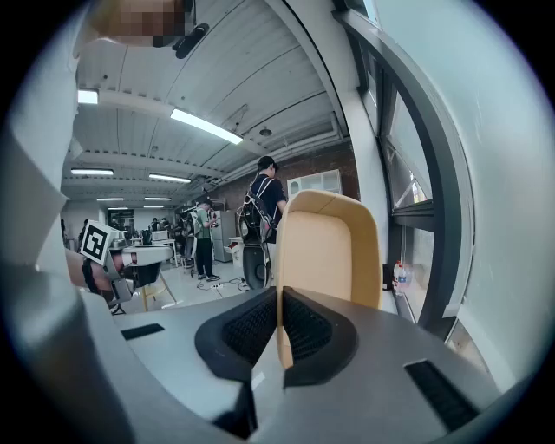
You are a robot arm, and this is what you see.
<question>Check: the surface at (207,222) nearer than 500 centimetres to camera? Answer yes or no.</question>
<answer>yes</answer>
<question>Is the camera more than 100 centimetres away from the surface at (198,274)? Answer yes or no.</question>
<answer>yes</answer>
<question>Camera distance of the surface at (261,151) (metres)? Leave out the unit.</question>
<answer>2.890</answer>
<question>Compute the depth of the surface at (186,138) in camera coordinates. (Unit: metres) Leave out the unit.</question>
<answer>2.077</answer>
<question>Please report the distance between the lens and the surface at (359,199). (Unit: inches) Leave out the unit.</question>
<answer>82.5</answer>
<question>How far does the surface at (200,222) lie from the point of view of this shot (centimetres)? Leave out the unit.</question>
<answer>216.9</answer>
